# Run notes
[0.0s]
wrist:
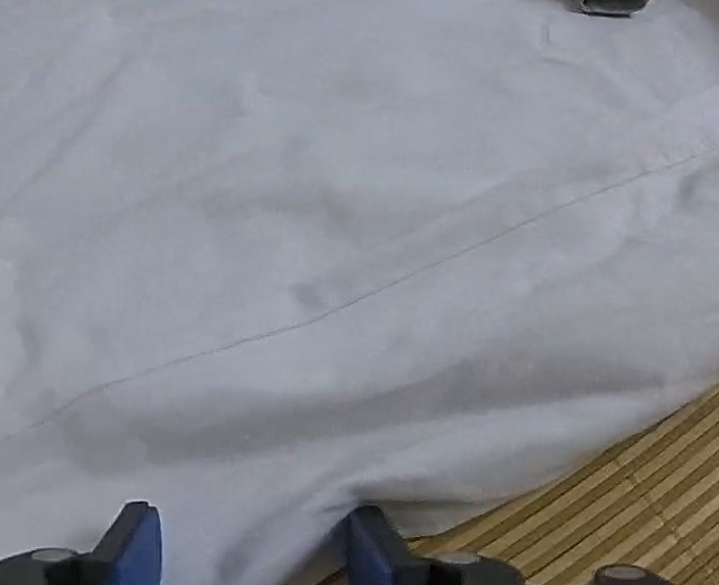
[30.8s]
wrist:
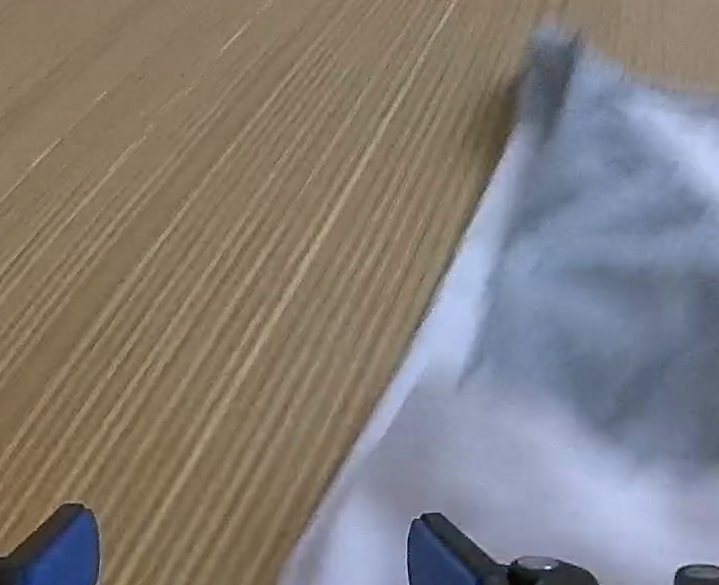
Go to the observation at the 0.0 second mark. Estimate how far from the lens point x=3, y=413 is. Approximately 7.5 inches
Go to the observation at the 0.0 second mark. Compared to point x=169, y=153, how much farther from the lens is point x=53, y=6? Approximately 2.8 inches
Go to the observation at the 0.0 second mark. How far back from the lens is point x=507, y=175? Approximately 9.0 inches
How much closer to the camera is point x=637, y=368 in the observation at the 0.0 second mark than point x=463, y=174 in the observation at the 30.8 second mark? 5.5 inches
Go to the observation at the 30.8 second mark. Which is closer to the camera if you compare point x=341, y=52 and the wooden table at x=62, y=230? The wooden table at x=62, y=230
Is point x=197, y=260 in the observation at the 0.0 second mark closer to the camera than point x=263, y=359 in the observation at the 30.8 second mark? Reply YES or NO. YES
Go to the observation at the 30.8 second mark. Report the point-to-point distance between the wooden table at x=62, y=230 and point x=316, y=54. Approximately 6.5 inches
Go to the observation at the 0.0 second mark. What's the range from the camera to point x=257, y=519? Approximately 6.4 inches
